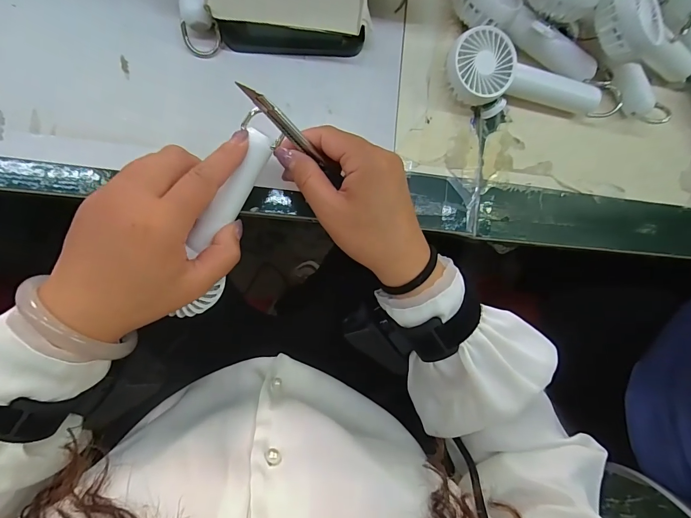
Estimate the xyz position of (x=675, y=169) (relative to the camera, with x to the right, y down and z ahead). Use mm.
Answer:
(329, -89, 354)

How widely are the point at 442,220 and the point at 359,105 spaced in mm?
126

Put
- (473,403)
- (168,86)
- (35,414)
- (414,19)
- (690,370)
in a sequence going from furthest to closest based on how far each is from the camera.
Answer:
(690,370) > (414,19) > (168,86) > (473,403) > (35,414)

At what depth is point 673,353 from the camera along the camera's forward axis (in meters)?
0.429

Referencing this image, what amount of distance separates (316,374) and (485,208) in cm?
21.5

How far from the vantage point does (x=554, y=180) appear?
33.6 centimetres

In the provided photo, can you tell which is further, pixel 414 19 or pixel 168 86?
pixel 414 19

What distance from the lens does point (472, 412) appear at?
0.848 ft

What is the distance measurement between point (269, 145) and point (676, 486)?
0.593 metres

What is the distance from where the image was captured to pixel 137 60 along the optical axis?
28.3 centimetres

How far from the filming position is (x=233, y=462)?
211 mm

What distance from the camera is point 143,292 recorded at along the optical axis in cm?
20.1

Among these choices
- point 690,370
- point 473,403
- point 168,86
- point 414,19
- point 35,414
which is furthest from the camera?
point 690,370

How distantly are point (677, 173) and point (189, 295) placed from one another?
461mm

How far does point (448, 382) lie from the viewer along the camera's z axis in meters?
0.270

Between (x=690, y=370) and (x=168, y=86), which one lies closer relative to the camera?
(x=168, y=86)

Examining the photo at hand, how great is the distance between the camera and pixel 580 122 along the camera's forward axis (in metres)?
0.338

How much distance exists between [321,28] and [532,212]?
24.3cm

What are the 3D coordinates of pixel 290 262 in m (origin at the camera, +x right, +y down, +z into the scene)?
(-0.166, 0.009, 1.071)

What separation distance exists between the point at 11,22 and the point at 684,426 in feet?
2.455

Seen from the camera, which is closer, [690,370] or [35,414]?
[35,414]

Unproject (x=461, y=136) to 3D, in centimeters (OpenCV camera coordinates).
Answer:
(10.5, -11.2, 32.3)

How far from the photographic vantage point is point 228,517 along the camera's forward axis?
0.595 ft
